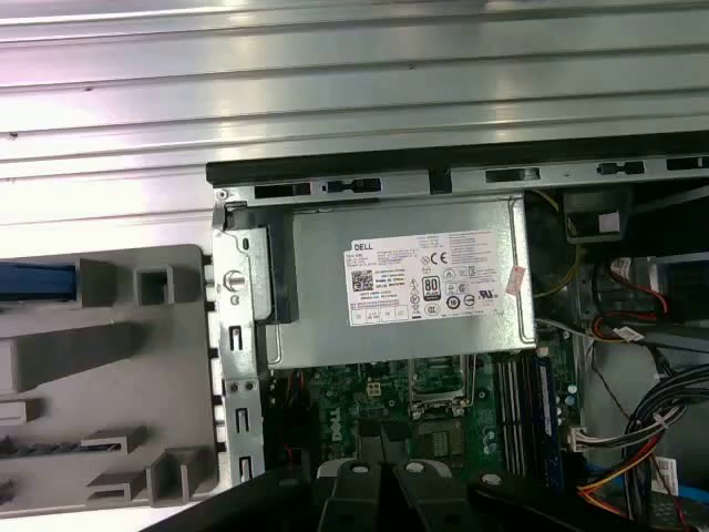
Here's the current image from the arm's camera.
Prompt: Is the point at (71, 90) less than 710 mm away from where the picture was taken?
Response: Yes.

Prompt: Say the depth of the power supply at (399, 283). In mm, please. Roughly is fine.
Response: 220

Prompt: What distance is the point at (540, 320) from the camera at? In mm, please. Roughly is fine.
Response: 359

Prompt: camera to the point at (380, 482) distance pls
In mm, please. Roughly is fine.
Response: 107

